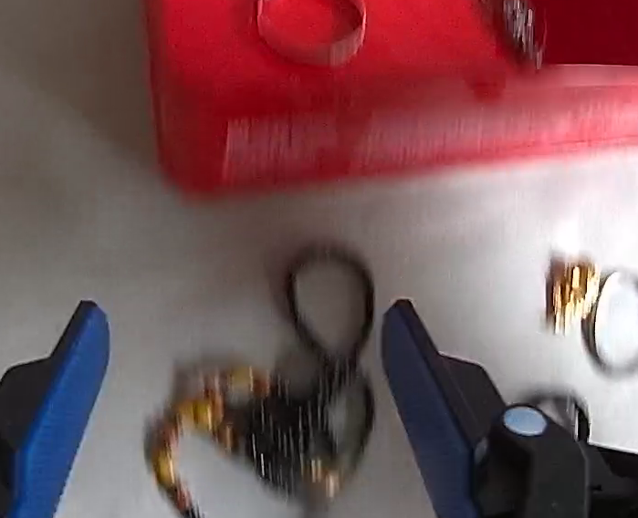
(1) Is the red bin at (426, 135) out past 13 in from the camera? Write 1 for yes and 0 for no.
Solution: 0
(2) Tell me how far into the scene the gold trinket at (572, 295) sits, measured from the camera. (Unit: inches)
Solution: 8 in
(3) Which has the larger distance to the camera, the spot at pixel (334, 34) or the spot at pixel (70, 190)?
Solution: The spot at pixel (334, 34)
(4) Tell me the distance from the viewpoint to the spot at pixel (171, 238). (Unit: inches)
Solution: 7 in
(5) How far is the gold trinket at (572, 295) located from the red bin at (426, 135), in inches?
Solution: 4 in
(6) Distance from the spot at pixel (551, 174) to the spot at pixel (250, 441), in inches?
Solution: 7 in
